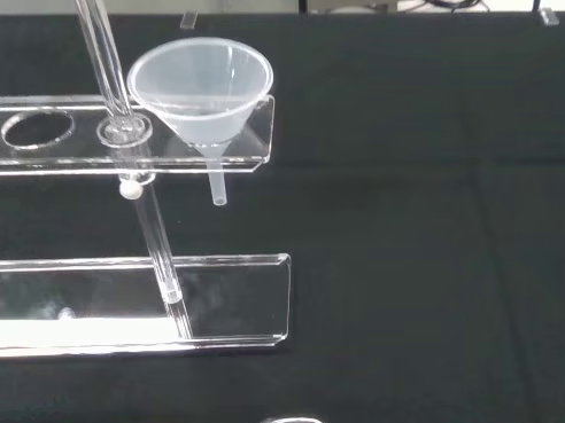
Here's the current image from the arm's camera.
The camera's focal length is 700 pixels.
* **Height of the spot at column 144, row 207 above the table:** 0.117 m
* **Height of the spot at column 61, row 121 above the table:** 0.181 m
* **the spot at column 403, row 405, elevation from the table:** 0.000 m
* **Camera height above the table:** 0.471 m
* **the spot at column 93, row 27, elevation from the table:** 0.259 m
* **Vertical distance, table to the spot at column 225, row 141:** 0.185 m
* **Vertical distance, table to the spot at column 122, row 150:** 0.183 m
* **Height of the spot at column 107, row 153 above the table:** 0.183 m
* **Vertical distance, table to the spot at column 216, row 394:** 0.000 m
